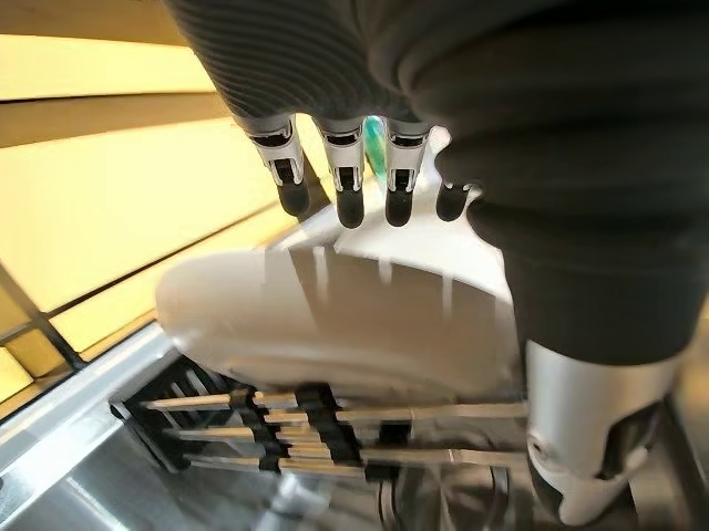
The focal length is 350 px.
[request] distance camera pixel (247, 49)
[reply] Approximately 0.066m.
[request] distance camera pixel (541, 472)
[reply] Approximately 0.088m.
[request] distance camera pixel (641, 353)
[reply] Approximately 0.060m.
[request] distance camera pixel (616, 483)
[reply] Approximately 0.081m.
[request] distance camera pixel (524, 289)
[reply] Approximately 0.066m.
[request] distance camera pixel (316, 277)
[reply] Approximately 0.141m.
